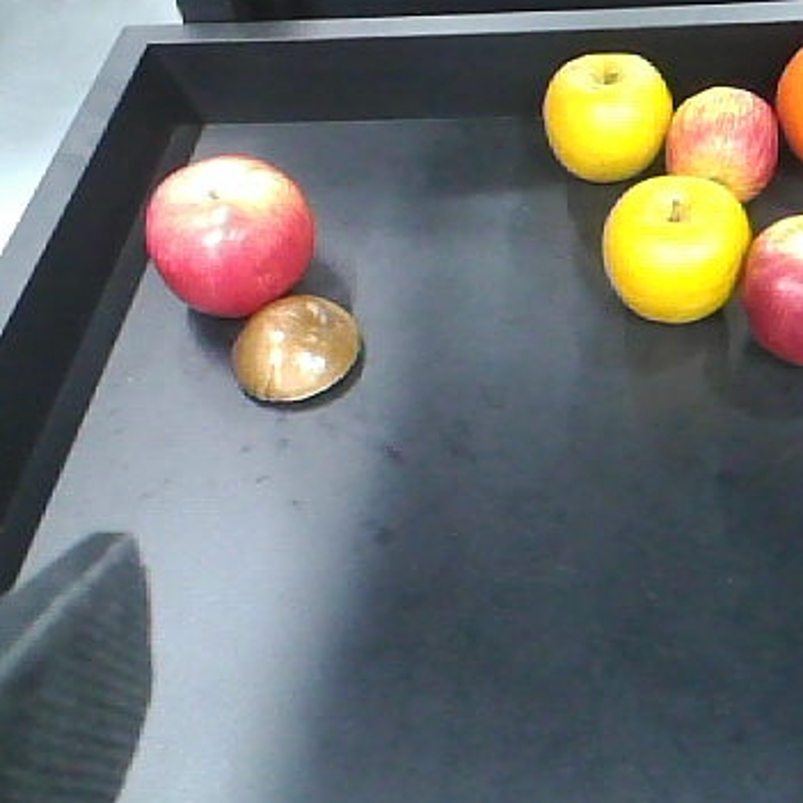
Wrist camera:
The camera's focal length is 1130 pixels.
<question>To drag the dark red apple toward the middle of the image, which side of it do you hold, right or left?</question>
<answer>Right.</answer>
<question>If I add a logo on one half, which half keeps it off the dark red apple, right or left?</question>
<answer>Right.</answer>
